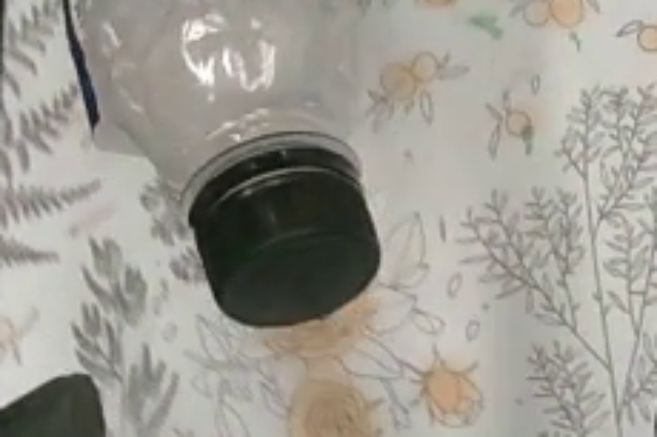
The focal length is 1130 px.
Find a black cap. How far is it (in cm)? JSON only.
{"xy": [284, 224], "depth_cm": 17.9}
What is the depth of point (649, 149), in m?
0.36
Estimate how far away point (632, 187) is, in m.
0.36
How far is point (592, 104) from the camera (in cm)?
36.5
